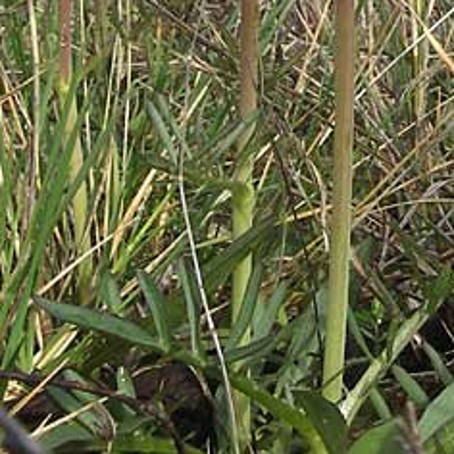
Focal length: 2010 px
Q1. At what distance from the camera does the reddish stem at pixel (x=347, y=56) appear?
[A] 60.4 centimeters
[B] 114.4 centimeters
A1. A

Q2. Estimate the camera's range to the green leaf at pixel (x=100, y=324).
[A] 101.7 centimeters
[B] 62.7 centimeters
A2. B

